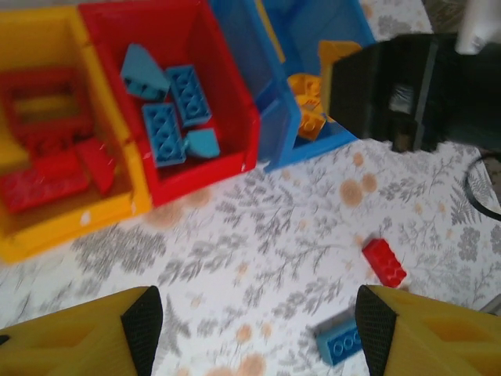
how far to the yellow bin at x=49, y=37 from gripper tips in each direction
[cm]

left 17.4cm / up 7.6cm / forward 21.5cm

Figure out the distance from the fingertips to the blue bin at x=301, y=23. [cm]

around 42.0cm

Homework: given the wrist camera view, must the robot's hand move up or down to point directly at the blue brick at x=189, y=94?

up

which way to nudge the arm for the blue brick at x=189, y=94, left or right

left

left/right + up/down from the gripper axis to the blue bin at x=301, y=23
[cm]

right 6.3cm / up 9.5cm

